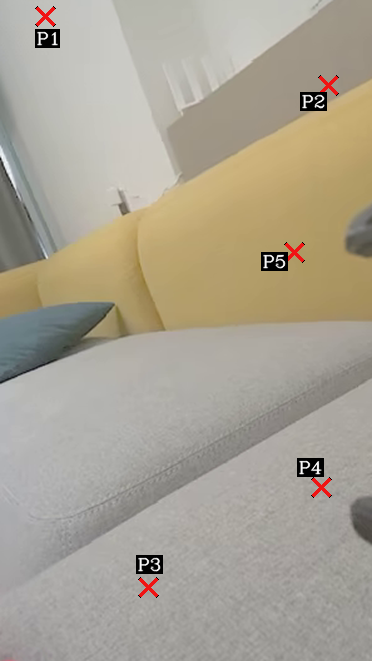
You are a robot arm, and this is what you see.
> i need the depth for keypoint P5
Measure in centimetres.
108.0 cm
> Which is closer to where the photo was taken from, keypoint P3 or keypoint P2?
Keypoint P3
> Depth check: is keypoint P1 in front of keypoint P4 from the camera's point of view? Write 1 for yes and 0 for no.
0
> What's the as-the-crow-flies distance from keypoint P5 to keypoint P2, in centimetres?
46.8 cm
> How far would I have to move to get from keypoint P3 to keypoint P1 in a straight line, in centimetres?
259.5 cm
